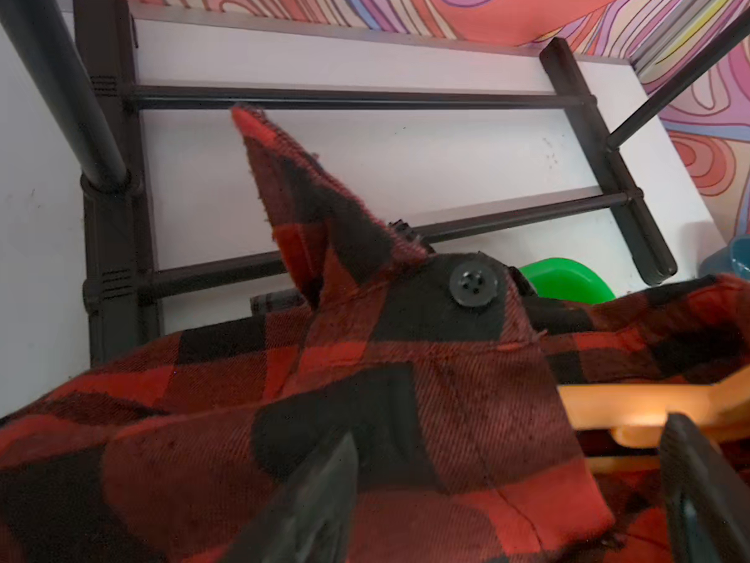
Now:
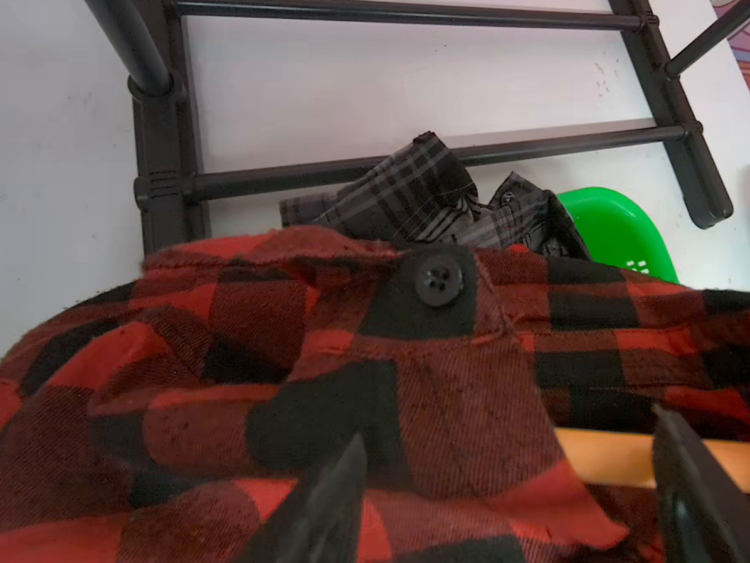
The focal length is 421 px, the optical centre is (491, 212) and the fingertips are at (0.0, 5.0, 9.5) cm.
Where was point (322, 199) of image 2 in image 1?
[294, 294]
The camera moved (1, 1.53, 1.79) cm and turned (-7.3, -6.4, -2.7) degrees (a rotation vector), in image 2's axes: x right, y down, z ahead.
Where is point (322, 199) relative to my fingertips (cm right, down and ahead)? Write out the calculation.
Same point in image 1: (294, 294)
Lens distortion: small, but non-square pixels can throw off triangulation
Estimated depth ≈ 24.9 cm
Right of the camera = (x - centre x) × depth / focal length = (322 - 491) × 24.9 / 421 = -10.0 cm
Down from the camera = (y - centre y) × depth / focal length = (199 - 212) × 24.9 / 421 = -0.8 cm
Offset = (right, down, depth) - fingertips = (-10.0, -0.8, 24.9) - (0.0, 5.0, 9.5) = (-10.0, -5.8, 15.4) cm
Between the fingers? no
